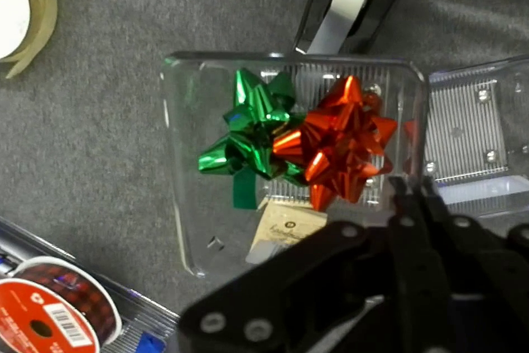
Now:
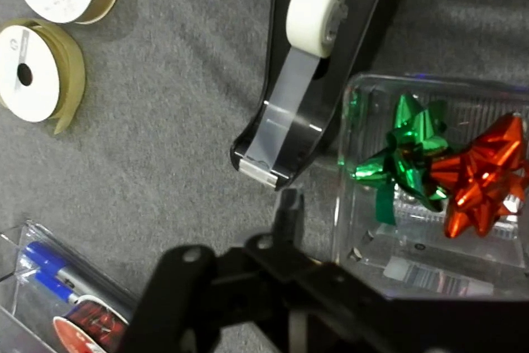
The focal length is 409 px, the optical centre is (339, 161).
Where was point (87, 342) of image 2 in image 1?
[48, 303]
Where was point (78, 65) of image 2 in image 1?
[51, 6]
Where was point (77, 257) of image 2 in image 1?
[5, 224]
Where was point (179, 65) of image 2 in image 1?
[182, 19]
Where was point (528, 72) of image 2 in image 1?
[486, 54]
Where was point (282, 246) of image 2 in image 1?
on the gripper
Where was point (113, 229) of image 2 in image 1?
[65, 190]
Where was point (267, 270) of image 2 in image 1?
on the gripper
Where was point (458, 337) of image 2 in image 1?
on the gripper
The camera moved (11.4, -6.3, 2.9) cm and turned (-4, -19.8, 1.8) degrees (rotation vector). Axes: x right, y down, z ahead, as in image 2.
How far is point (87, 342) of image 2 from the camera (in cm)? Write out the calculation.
In image 1: (48, 303)
Lens distortion: small
Corrected for the turn = (48, 303) rotated by (4, 19.8, -1.8) degrees = (231, 258)
Shift in x = 231 − 87 = 144 px
Pixels from centre = 231 − 339 = -108 px
Depth = (focal length × move right − pixels from centre × move ahead) ÷ shift = (409 × 11.4 − (-108) × 2.9) ÷ 144 = (4662.6 − (-313.2)) ÷ 144 = 4975.8 ÷ 144 = 34.6 cm
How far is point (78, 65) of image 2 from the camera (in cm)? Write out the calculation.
In image 1: (51, 6)
Lens distortion: small
Corrected for the turn = (51, 6) rotated by (4, 19.8, -1.8) degrees = (218, 6)
Shift in x = 218 − 78 = 140 px
Pixels from centre = 218 − 339 = -121 px
Depth = (focal length × move right − pixels from centre × move ahead) ÷ shift = (409 × 11.4 − (-121) × 2.9) ÷ 140 = (4662.6 − (-350.9)) ÷ 140 = 5013.5 ÷ 140 = 35.8 cm
